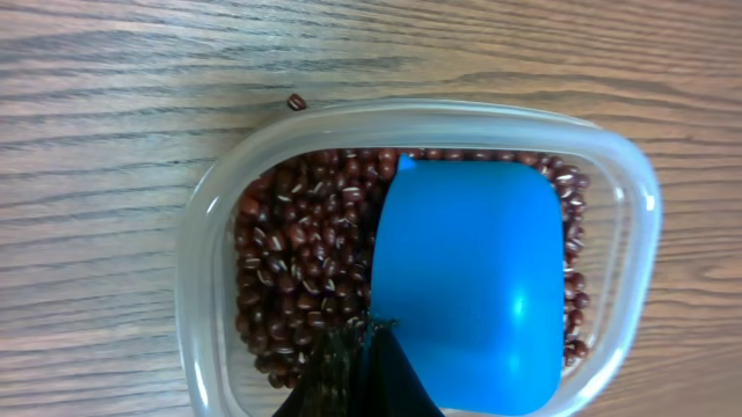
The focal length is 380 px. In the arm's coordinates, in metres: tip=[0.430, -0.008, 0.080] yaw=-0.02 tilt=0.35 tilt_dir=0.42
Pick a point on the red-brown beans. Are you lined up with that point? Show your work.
Red-brown beans: pixel (300, 278)
Where the gripper would land: (333, 277)
Gap right in the picture ≈ -0.011 m
Gap up in the picture ≈ 0.000 m
Picture right, in the arm's axes = (cos(yaw), sin(yaw)) = (cos(-0.02), sin(-0.02)) = (1.000, -0.020)
Picture up, in the arm's axes = (-sin(yaw), cos(yaw)) = (0.020, 1.000)
Move = gap right × picture right + gap up × picture up = -0.011 × (1.000, -0.020) + 0.000 × (0.020, 1.000) = (-0.011, 0.000) m
New position = tip + move = (0.430, -0.008) + (-0.011, 0.000) = (0.419, -0.008) m
Length of the move = √((-0.011)² + 0.000²) = 0.011 m
Lined up (within 0.02 m)? 0.011 < 0.02, so yes
